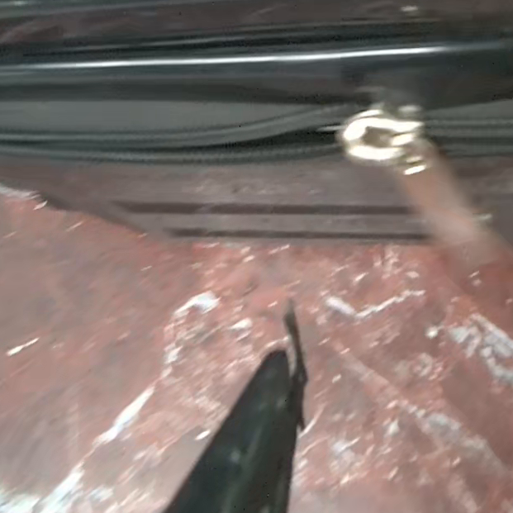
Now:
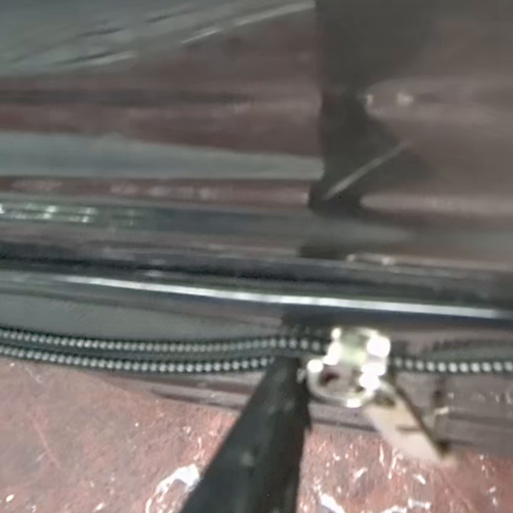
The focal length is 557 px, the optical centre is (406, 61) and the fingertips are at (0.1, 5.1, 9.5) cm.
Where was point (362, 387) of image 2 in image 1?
[399, 145]
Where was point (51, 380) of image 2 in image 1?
[54, 242]
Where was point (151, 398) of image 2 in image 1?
[159, 240]
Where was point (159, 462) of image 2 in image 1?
[174, 294]
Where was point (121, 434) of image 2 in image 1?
[132, 277]
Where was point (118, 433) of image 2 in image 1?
[129, 276]
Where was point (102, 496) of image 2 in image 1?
[123, 328]
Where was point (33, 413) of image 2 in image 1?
[40, 272]
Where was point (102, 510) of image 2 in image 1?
[126, 338]
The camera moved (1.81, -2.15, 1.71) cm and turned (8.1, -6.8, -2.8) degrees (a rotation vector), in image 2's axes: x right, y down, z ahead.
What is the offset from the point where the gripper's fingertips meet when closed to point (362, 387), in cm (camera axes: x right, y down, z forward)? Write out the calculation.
In image 1: (399, 145)
Lens distortion: small, but non-square pixels can throw off triangulation
Estimated depth ≈ 7.9 cm
Right of the camera ≈ -0.6 cm
Down from the camera ≈ 4.3 cm
From the fingertips = (right, down, depth) - fingertips = (-0.6, 4.3, 7.9) - (0.1, 5.1, 9.5) = (-0.7, -0.8, -1.6) cm
Between the fingers? maybe
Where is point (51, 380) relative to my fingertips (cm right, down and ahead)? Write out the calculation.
In image 1: (54, 242)
Lens distortion: small, but non-square pixels can throw off triangulation
Estimated depth ≈ 23.3 cm
Right of the camera ≈ -14.9 cm
Down from the camera ≈ 12.5 cm
From the fingertips = (right, down, depth) - fingertips = (-14.9, 12.5, 23.3) - (0.1, 5.1, 9.5) = (-15.0, 7.4, 13.8) cm
Between the fingers? no
